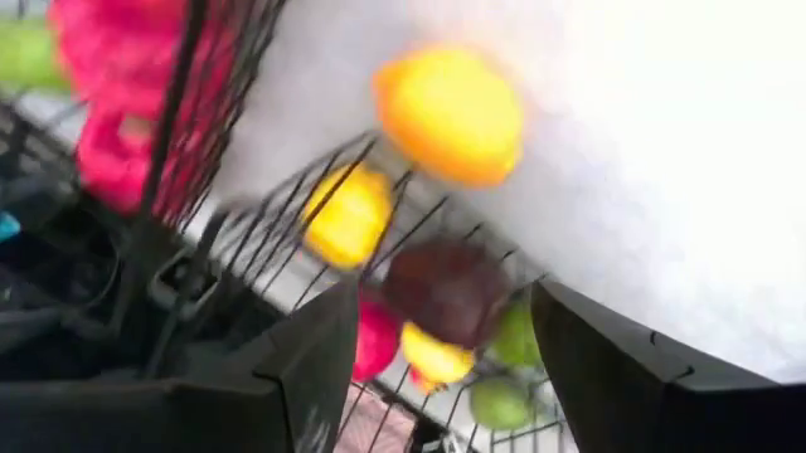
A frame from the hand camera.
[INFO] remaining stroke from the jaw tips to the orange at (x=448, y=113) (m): 0.093
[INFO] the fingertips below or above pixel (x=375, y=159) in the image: below
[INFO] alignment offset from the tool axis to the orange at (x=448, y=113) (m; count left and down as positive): -0.007, -0.040
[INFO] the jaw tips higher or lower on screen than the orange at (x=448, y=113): lower
